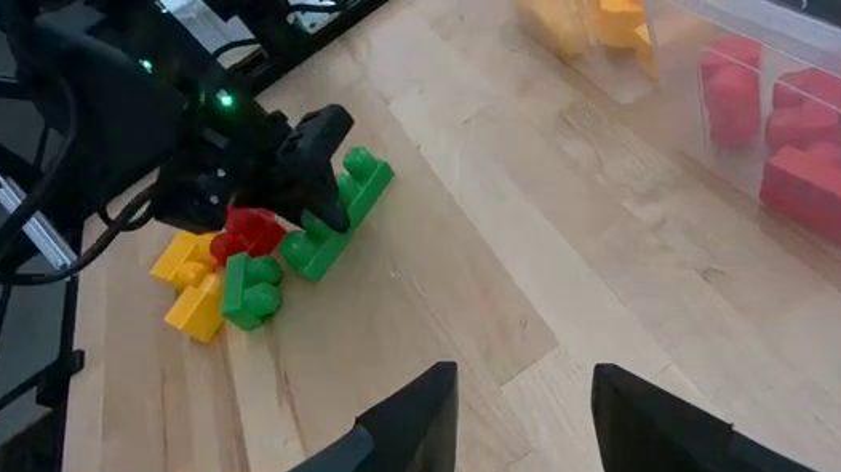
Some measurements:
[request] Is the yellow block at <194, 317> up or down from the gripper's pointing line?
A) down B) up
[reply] A
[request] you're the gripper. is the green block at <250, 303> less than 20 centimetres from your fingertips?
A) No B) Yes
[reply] A
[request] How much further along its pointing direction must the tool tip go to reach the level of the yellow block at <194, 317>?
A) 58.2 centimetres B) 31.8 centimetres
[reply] B
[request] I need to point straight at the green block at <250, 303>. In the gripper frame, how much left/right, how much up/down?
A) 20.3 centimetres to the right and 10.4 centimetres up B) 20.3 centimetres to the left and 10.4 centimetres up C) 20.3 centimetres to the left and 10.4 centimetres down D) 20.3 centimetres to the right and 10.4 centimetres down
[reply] C
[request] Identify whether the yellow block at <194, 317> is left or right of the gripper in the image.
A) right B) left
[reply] B
